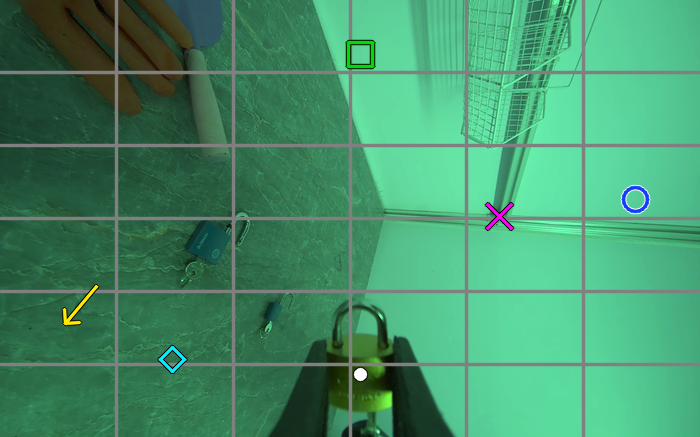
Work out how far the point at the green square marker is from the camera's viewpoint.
Approximately 52.6 centimetres.
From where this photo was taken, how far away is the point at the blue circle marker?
I'd say 60.6 centimetres.
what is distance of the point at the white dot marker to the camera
It's roughly 7.5 centimetres from the lens.
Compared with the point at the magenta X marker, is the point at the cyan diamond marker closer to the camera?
yep
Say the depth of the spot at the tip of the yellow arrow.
I'd estimate 18.3 centimetres.
